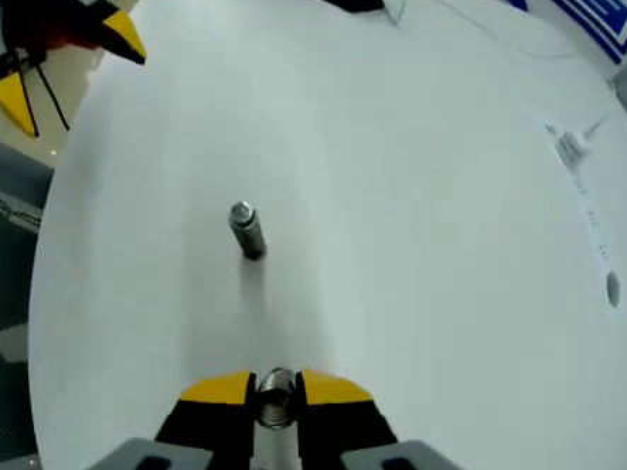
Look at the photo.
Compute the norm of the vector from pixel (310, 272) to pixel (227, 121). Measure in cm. 15.5 centimeters.
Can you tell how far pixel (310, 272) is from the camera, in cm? 19.7 centimeters.
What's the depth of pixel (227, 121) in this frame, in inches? 9.6 inches.
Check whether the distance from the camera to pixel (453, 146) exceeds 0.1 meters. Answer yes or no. Yes.
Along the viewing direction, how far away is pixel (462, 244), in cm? 21.3 centimeters.
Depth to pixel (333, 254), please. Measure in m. 0.203 meters.
